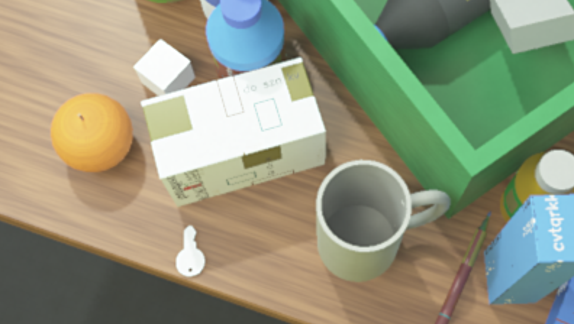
For this image, determine the depth of the surface at [552, 119]. [inches] about 23.9 inches
Is the surface at [13, 311] nearer the camera than the box @ [235, 132] is? no
Checking: how far is the pen @ [457, 285] from my camera right now (inches)? about 26.9 inches
How far away does the surface at [38, 125] sit from the point where this was shot (inches)? about 29.6 inches
Is the camera closer to the surface at [555, 242] than to the surface at [421, 73]? yes
